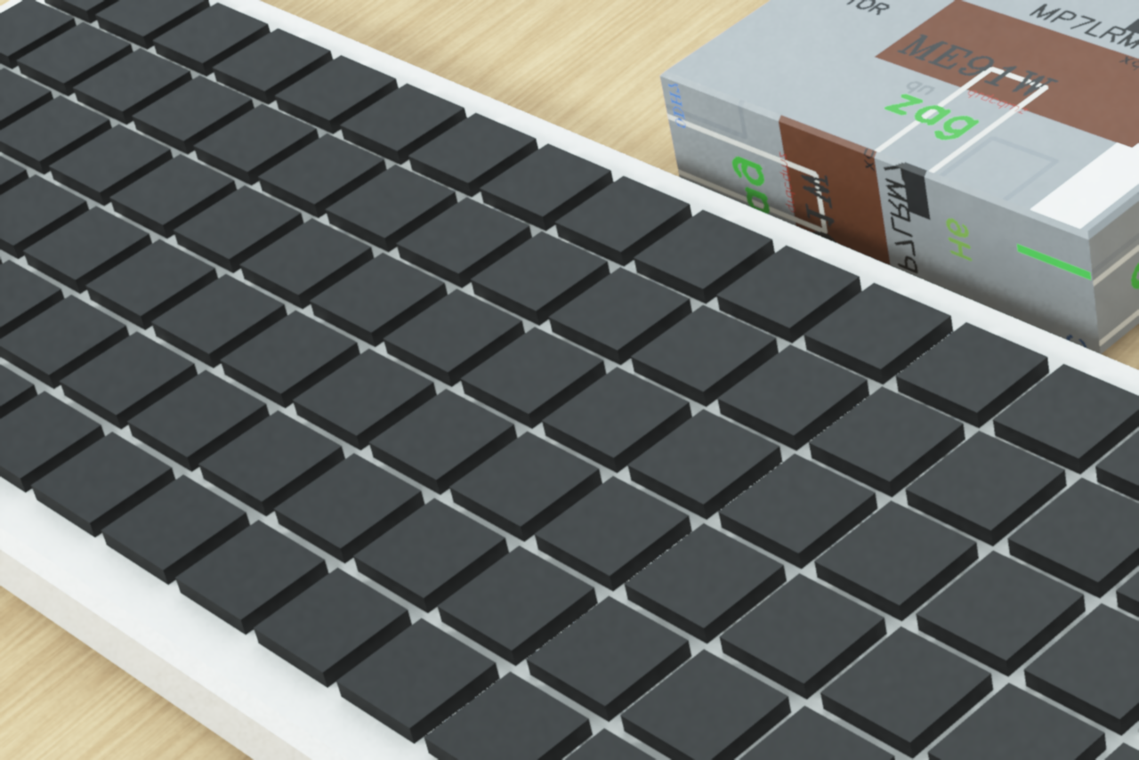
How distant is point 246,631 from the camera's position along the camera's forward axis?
44.8cm

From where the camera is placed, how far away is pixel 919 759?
0.403 m

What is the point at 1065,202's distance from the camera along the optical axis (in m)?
0.480

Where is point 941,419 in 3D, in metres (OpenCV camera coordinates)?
(0.054, 0.006, 0.453)

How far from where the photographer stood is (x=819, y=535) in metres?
0.437

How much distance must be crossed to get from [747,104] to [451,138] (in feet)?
0.179

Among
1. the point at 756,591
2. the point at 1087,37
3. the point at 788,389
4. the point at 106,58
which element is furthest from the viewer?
the point at 106,58

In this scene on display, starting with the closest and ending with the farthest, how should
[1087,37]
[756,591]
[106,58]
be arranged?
[756,591] < [1087,37] < [106,58]

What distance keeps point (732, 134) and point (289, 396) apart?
9.2 centimetres

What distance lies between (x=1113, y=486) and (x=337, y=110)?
178 millimetres

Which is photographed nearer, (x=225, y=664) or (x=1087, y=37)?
(x=225, y=664)

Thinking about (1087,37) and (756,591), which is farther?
(1087,37)

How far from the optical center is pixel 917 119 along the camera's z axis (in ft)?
1.661

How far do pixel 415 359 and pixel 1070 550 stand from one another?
0.117 meters

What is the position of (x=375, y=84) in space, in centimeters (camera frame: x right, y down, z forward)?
(-3.5, -5.3, 56.1)

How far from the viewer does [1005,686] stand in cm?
40.6

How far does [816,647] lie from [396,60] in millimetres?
192

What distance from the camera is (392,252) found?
0.521 meters

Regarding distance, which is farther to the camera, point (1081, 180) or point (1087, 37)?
point (1087, 37)

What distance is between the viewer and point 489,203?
527 mm

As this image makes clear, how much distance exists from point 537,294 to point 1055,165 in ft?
0.277

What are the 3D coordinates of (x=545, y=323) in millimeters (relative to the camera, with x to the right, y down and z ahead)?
(-4, -9, 496)

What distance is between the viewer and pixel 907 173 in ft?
1.630
